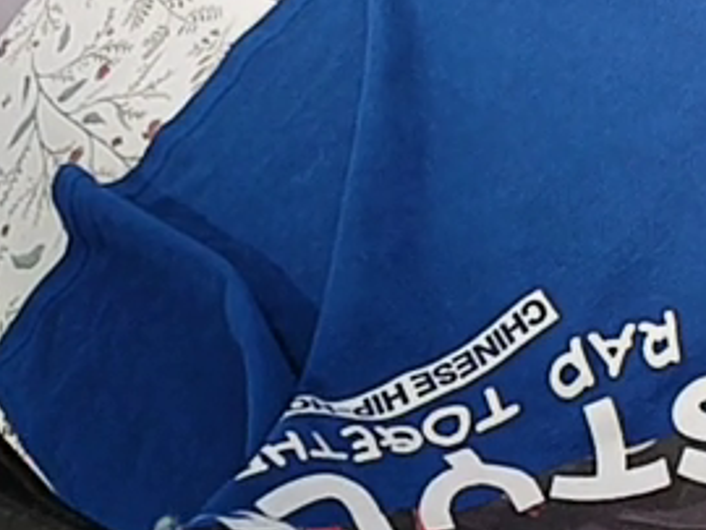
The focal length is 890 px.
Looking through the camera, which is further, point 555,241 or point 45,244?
point 45,244

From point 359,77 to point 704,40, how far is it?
13.4 centimetres

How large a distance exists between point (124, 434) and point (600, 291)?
181 millimetres

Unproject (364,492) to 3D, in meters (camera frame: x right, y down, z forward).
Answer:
(0.004, 0.064, 0.246)

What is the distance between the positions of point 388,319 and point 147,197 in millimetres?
153

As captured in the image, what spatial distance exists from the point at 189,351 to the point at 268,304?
0.035 m

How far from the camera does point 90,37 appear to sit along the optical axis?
0.494 meters

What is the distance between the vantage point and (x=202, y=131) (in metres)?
0.381

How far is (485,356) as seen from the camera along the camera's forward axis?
0.252 m

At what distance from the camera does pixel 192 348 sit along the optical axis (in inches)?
12.59

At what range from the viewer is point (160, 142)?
0.394 metres

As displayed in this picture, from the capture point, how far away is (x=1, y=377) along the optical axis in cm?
38.1

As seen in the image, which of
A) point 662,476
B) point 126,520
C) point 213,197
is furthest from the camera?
point 213,197

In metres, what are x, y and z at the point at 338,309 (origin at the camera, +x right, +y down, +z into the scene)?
(-0.005, 0.014, 0.277)

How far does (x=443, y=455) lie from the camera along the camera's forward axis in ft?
0.796

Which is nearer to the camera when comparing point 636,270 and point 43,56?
point 636,270

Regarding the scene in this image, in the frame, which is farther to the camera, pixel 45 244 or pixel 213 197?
pixel 45 244

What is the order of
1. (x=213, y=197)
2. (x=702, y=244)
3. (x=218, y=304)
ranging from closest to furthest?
(x=702, y=244) < (x=218, y=304) < (x=213, y=197)

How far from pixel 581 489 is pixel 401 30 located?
7.35 inches

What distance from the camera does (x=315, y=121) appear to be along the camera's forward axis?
0.340 metres

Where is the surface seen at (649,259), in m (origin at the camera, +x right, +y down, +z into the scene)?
(0.082, -0.002, 0.237)

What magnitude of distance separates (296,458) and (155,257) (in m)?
0.120

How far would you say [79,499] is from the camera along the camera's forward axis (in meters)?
0.315
